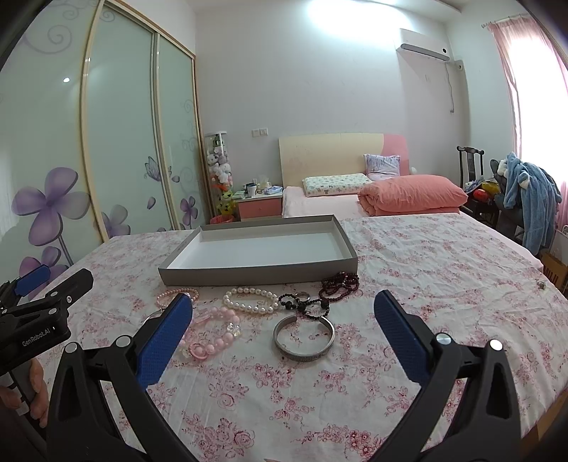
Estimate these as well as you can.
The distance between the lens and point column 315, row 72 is 79 inches.
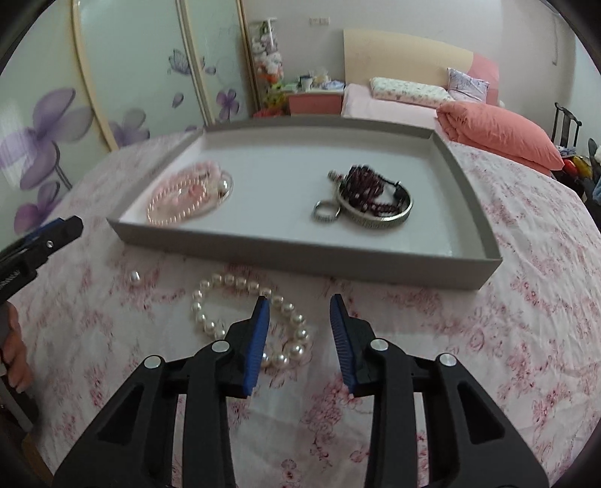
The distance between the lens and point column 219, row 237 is 6 inches.
